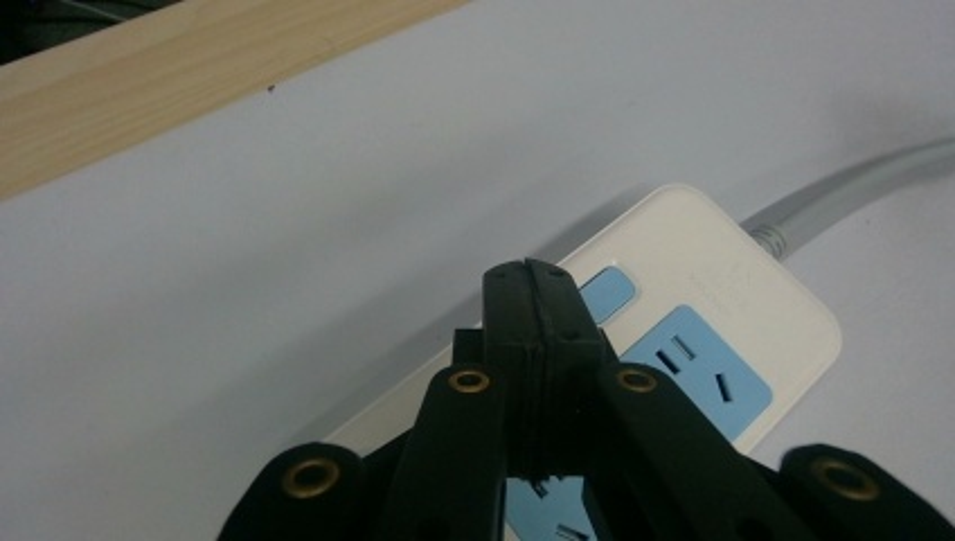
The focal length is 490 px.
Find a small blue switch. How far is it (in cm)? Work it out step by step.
Location: (609, 296)
Endpoints: (595, 278), (619, 308)
Size in pixels = sqrt((619 - 595)^2 + (308 - 278)^2) = 38 px
Physical size ≈ 1.1 cm
Depth = focal length * physical size / size in pixels = 490 * 1.1 / 38 = 14.2 cm
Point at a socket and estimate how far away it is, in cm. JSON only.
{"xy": [701, 373], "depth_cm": 13.3}
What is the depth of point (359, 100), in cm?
20.0
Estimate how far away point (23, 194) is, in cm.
17.9
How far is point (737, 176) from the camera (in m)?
0.193
